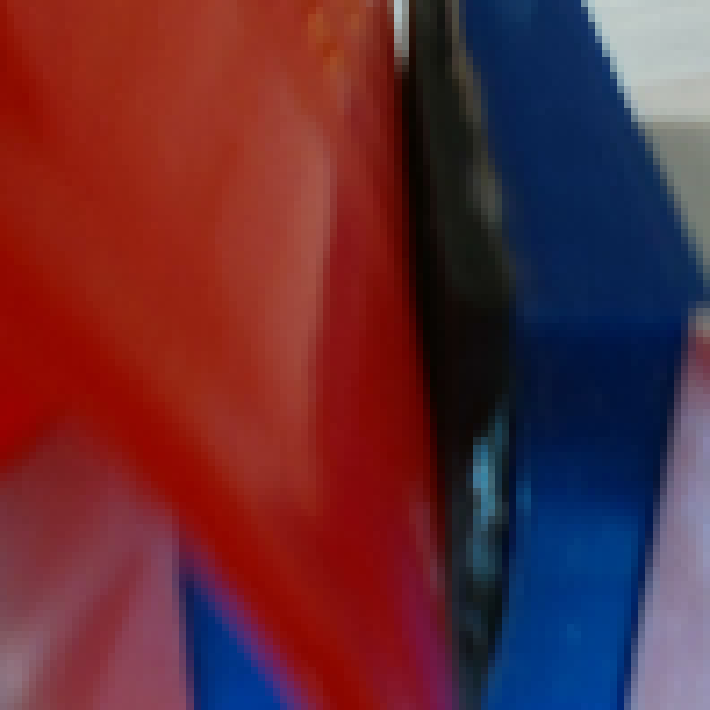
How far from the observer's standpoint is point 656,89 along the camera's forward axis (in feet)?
1.672

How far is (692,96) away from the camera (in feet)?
1.678

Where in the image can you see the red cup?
(154, 297)

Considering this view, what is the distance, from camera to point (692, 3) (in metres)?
0.484

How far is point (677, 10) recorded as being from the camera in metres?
0.486

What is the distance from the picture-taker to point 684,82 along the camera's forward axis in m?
0.507

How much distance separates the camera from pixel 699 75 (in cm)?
50.4
